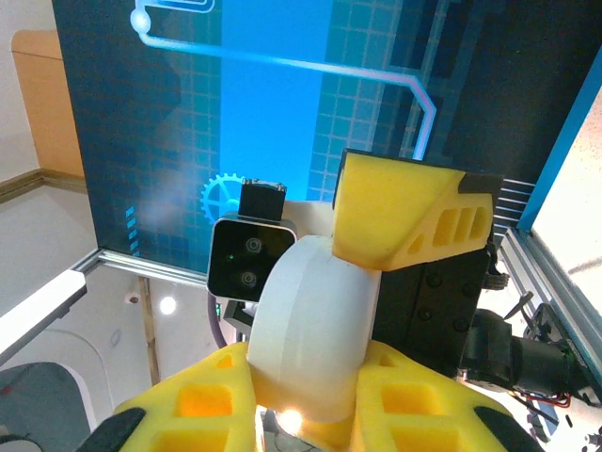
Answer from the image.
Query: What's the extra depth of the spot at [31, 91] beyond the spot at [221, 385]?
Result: 188.2cm
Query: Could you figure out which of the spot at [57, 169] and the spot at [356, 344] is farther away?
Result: the spot at [57, 169]
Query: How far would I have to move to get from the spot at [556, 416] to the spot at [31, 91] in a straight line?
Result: 251.4cm
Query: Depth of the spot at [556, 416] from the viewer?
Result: 45.7cm
